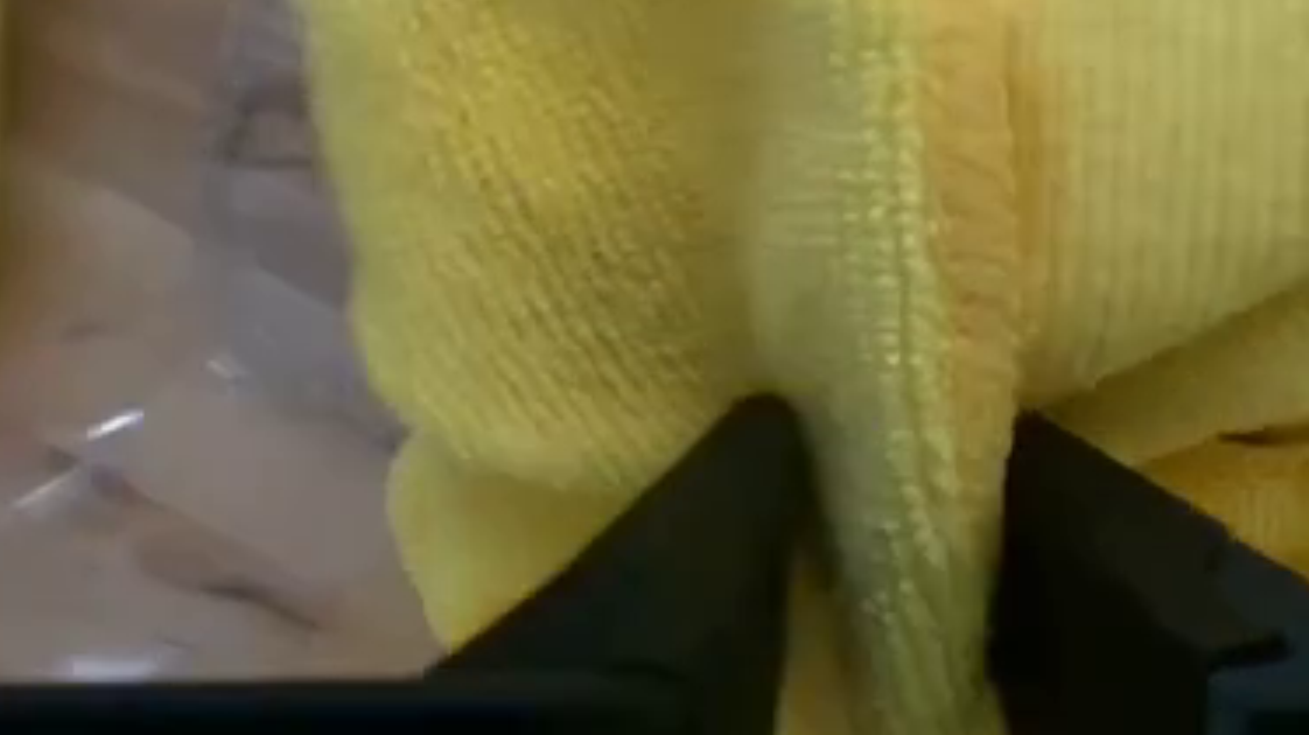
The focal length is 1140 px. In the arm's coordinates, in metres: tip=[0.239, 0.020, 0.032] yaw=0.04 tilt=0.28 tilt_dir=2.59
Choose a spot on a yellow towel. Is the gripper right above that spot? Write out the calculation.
Yellow towel: pixel (908, 491)
Where the gripper would land: (887, 442)
Error right in the picture: about 0.005 m
Error up in the picture: about 0.007 m (measured parallel to the ground, though from here the point appears below the landing spot)
Picture right, in the arm's axes = (cos(yaw), sin(yaw)) = (cos(0.04), sin(0.04)) = (0.999, 0.040)
Picture up, in the arm's axes = (-sin(yaw), cos(yaw)) = (-0.040, 0.999)
Move = error right * picture right + error up * picture up = 0.005 * (0.999, 0.040) + 0.007 * (-0.040, 0.999) = (0.005, 0.007) m
Target = tip + move = (0.239, 0.020) + (0.005, 0.007) = (0.244, 0.027) m
Distance to move = sqrt(0.005^2 + 0.007^2) = 0.009 m
Lined up (within 0.02 m)? 0.009 < 0.02, so yes
